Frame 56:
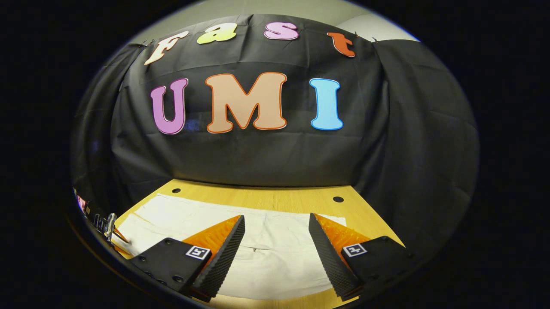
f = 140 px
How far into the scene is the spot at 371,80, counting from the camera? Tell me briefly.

50.2 cm or so.

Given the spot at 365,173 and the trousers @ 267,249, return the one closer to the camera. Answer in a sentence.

The closer one is the trousers @ 267,249.

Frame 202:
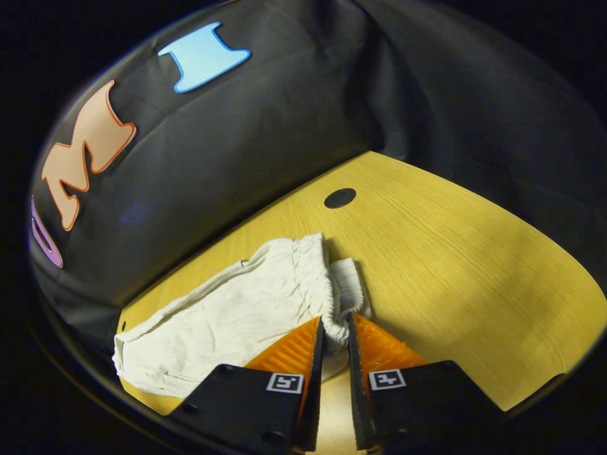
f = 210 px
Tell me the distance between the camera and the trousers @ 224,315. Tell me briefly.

20.1 cm.

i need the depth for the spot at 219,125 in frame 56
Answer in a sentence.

It's roughly 50.6 cm from the lens.

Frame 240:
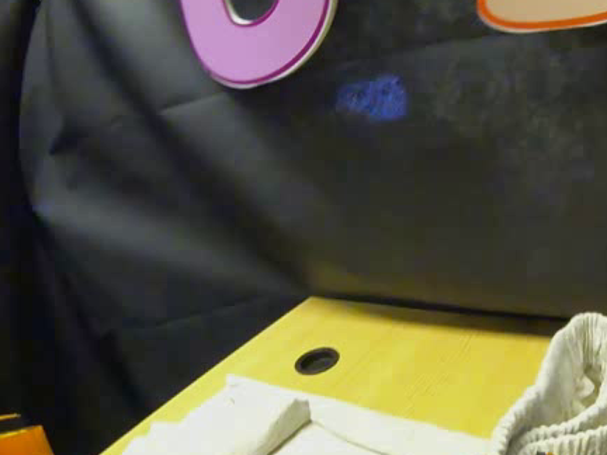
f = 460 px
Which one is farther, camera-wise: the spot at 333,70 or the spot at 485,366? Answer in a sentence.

The spot at 333,70, it's more distant.

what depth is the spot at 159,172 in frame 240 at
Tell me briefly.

Looks like 74.5 cm.

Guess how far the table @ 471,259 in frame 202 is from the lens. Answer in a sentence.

That's 13.0 cm.

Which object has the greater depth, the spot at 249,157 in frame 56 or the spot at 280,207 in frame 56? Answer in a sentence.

The spot at 249,157 in frame 56 is farther.

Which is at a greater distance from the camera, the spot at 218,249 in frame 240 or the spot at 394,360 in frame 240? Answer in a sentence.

It's the spot at 218,249 in frame 240.

